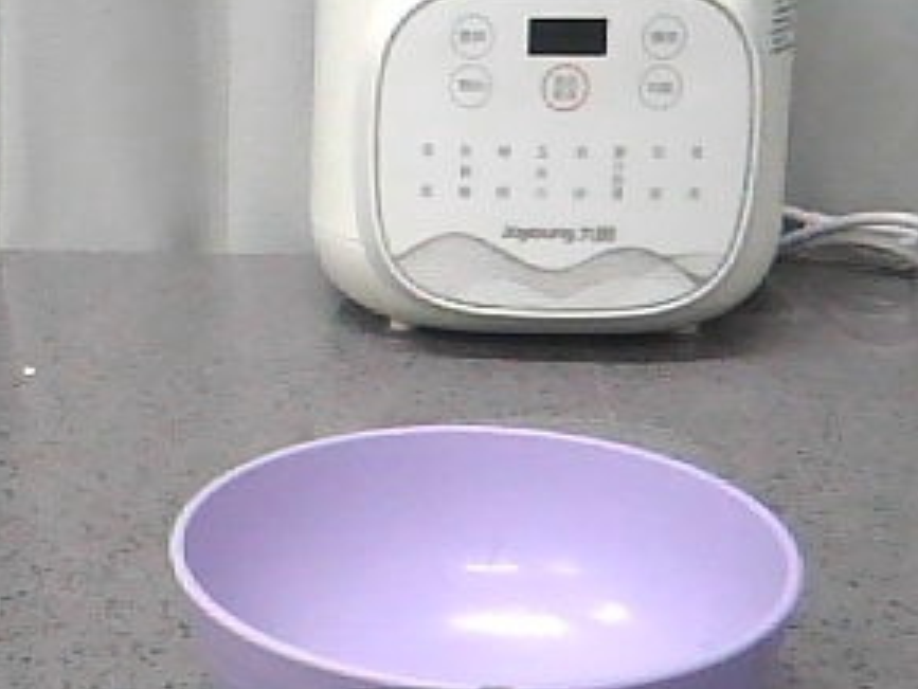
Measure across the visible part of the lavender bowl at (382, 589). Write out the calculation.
Real size ≈ 12.4 cm
Edge pixels: (172, 554), (770, 656)
Size in the image = √((770 - 172)² + (656 - 554)²) = 607 px
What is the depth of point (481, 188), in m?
0.62
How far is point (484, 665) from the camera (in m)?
0.38
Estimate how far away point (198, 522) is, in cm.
35.6
